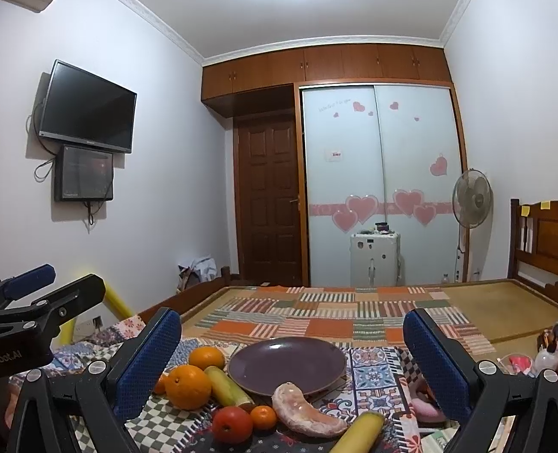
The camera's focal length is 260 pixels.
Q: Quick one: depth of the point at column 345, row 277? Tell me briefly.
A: 2.27 metres from the camera.
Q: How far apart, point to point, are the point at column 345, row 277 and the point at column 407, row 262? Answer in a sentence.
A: The distance is about 0.57 metres.
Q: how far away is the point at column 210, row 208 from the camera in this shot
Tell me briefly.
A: About 2.76 metres from the camera.
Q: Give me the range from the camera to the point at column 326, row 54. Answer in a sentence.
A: Its depth is about 2.17 metres.
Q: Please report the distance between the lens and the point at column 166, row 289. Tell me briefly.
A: 1.94 metres.
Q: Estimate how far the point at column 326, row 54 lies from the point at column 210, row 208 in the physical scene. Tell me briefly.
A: 1.99 metres or so.
